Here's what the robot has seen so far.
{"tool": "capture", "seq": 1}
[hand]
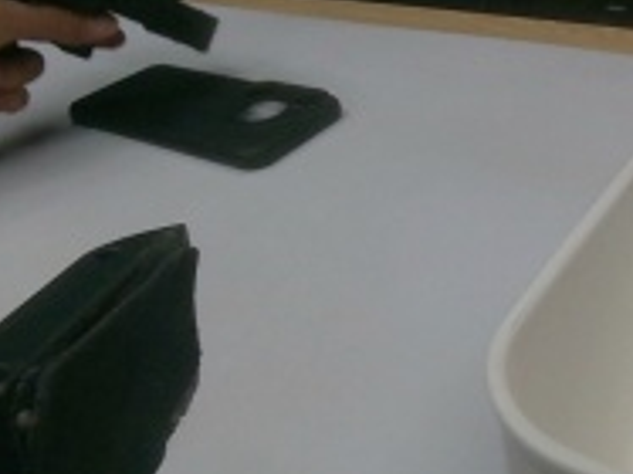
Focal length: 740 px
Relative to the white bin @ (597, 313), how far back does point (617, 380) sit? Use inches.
approx. 1.1 inches

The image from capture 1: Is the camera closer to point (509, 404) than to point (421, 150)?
yes

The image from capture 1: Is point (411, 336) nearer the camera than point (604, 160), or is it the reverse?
point (411, 336)

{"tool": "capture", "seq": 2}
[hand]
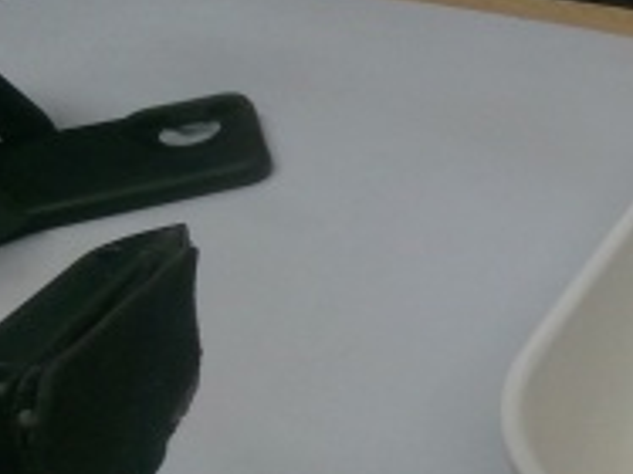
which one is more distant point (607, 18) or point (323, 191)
point (607, 18)

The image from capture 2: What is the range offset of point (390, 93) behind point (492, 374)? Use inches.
approx. 6.7 inches

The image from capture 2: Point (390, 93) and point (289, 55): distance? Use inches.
approx. 3.4 inches

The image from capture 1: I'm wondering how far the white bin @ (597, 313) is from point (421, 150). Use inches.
approx. 9.0 inches

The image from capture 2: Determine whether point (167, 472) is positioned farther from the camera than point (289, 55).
no

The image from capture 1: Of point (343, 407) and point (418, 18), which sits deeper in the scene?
point (418, 18)

